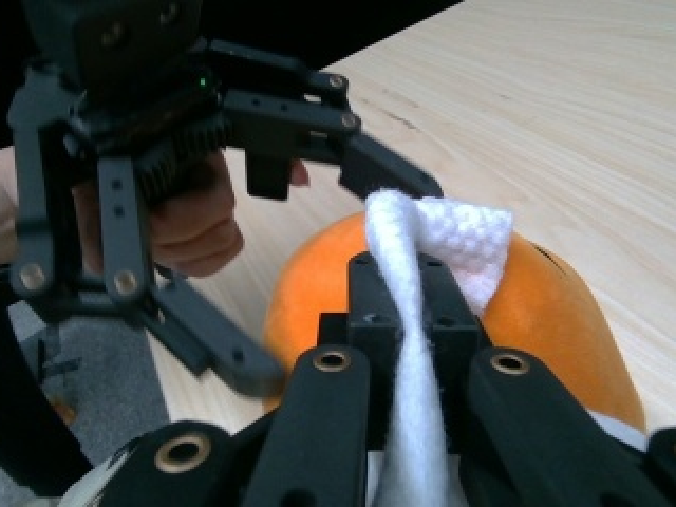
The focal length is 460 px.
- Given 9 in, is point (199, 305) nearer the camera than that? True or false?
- true
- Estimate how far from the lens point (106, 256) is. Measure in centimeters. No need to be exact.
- 13 cm
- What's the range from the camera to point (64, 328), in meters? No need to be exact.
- 1.42 m
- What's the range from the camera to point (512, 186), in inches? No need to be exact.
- 12 in
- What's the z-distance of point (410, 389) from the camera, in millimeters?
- 74 mm
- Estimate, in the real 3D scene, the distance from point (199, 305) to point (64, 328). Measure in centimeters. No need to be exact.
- 154 cm
